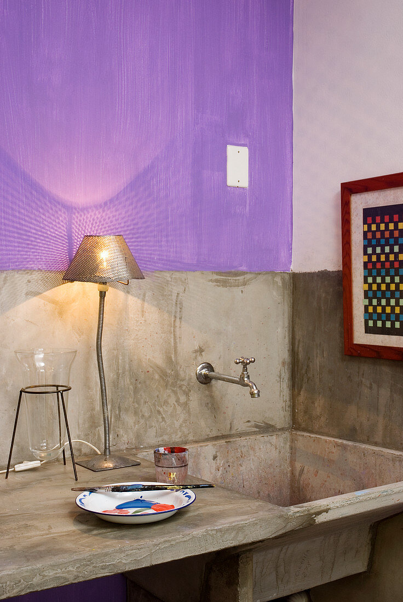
> How long is the metal vase stand in reality?
about 0.24 metres
> Give me the longest visible dimension of the ceramic plate seen at (136, 504).
about 0.24 metres
> Kindly provide the distance between the glass vase seen at (45, 404) and the blank light switch cover seen at (237, 166).
about 0.92 metres
